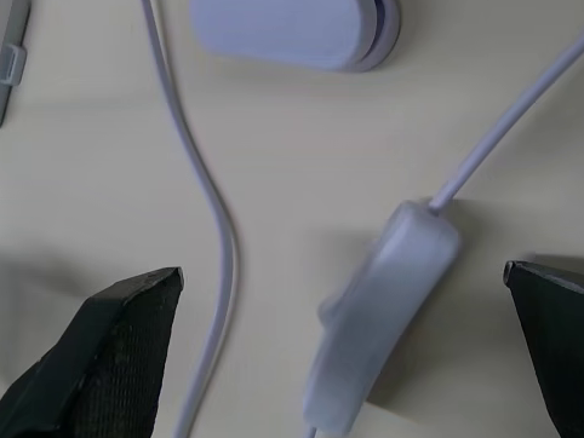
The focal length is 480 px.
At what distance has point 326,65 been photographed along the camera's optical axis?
0.130m

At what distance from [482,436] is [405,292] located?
40 millimetres

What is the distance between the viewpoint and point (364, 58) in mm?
129

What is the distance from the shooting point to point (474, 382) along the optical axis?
0.362ft

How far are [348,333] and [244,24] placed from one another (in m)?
0.095

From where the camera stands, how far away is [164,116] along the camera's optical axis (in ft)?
0.643

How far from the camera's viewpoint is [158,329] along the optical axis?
8.8 centimetres

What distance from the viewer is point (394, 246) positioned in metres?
0.104

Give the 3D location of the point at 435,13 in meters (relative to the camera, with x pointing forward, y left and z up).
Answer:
(0.126, -0.038, 0.054)

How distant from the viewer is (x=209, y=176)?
0.580ft

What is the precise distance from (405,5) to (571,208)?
69 mm

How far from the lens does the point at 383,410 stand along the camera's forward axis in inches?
4.92

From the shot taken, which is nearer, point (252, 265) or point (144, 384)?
point (144, 384)

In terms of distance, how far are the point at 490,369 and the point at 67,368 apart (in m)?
0.090

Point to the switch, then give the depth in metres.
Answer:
(381, 310), 0.105 metres

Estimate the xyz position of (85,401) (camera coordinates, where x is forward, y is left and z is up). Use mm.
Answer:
(60, 26, -23)

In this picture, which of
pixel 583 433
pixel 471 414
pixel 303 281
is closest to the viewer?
pixel 583 433

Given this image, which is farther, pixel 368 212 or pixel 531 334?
pixel 368 212
